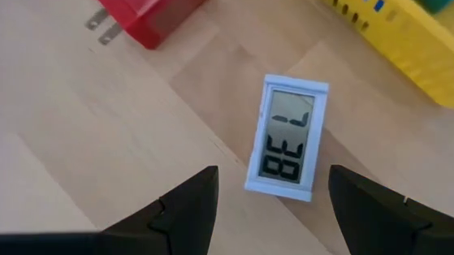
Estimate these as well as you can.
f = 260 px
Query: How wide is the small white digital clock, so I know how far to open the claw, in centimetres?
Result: 3.3 cm
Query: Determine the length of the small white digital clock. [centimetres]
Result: 6.1 cm
